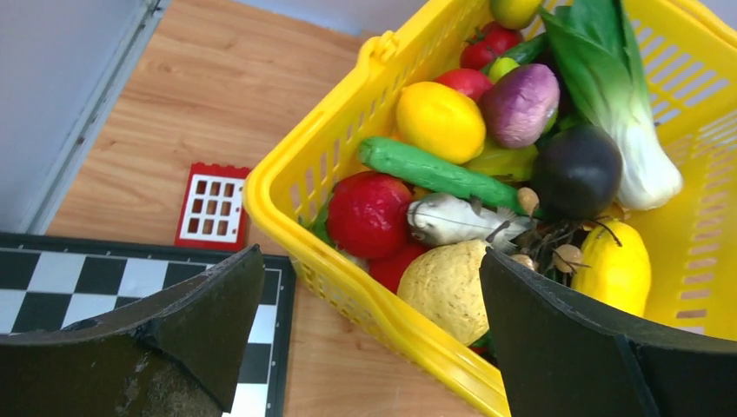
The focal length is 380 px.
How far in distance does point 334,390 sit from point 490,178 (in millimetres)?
264

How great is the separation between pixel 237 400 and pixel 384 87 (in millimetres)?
295

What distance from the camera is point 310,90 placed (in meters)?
0.523

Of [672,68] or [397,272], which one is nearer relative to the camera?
[397,272]

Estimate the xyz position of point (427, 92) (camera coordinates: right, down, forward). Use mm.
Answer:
(43, -99, 311)

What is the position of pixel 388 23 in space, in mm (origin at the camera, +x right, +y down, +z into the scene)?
(20, -287, 570)

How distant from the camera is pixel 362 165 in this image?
0.326 m

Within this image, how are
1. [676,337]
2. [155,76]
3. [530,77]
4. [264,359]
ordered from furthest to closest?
[155,76], [264,359], [530,77], [676,337]

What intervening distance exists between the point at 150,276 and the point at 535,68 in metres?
0.393

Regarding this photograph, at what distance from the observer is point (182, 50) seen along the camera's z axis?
501 millimetres

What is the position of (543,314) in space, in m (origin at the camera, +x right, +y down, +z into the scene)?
(0.043, 0.026, 0.095)

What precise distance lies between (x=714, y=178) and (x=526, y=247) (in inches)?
8.79

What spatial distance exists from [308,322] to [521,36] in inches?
15.74

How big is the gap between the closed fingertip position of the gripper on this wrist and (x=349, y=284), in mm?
51

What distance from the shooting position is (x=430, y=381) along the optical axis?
1.349ft

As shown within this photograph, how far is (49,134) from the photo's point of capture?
41.6cm

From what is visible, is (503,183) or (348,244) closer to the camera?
(348,244)

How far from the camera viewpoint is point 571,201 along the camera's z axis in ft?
1.020

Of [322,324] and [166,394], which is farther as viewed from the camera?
[322,324]

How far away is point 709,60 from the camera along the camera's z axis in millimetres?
392

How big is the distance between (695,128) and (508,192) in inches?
11.20

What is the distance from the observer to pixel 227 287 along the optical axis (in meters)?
0.112

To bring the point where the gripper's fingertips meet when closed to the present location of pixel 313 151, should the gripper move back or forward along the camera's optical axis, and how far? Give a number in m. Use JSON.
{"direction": "forward", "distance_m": 0.082}

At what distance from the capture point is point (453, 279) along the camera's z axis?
0.809 ft

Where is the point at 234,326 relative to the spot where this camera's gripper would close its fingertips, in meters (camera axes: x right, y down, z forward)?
(-0.043, 0.019, -0.032)

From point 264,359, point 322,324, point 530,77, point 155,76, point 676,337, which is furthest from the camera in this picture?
point 155,76

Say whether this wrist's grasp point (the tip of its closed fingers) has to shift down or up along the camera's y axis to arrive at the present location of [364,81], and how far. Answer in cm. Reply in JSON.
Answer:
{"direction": "up", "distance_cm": 10.0}
